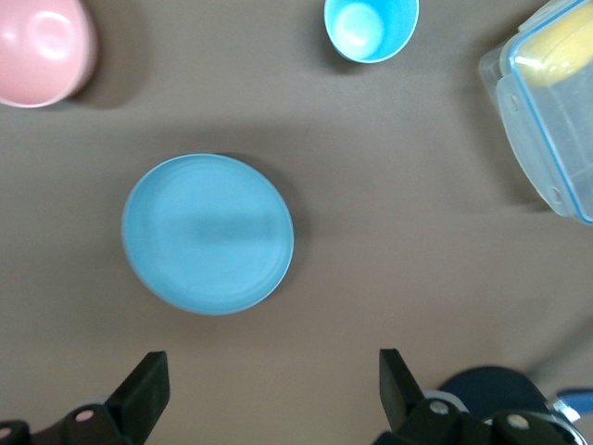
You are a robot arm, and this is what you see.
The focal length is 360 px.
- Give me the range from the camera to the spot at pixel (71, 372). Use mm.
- approx. 513mm
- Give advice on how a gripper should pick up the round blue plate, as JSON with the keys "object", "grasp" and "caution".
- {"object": "blue plate", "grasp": "pinch the rim from one side", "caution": "keep it level and avoid squeezing too hard"}
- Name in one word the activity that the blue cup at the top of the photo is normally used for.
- Drinking
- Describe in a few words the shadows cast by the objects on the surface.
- Soft and blurry-edged
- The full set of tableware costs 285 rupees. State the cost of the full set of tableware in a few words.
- 285 rupees
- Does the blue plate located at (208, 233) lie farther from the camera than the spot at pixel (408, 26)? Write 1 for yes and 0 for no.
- 1
